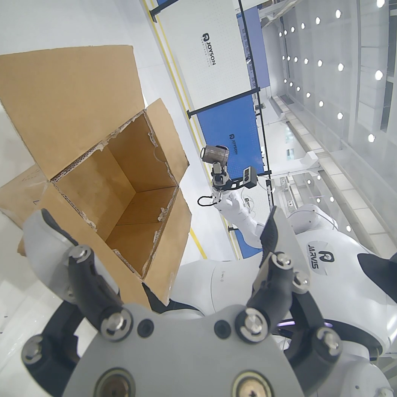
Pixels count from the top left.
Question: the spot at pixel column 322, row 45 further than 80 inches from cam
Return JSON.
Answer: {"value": true}

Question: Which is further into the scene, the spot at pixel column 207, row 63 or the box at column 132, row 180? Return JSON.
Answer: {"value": "spot at pixel column 207, row 63"}

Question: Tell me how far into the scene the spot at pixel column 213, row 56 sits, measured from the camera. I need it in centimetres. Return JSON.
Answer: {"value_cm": 246.7}

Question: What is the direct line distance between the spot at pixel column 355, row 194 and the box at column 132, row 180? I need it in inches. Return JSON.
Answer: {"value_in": 261.5}

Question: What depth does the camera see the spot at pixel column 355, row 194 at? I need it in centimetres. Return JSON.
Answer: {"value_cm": 525.2}

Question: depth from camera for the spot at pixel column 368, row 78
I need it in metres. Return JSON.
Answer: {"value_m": 4.263}

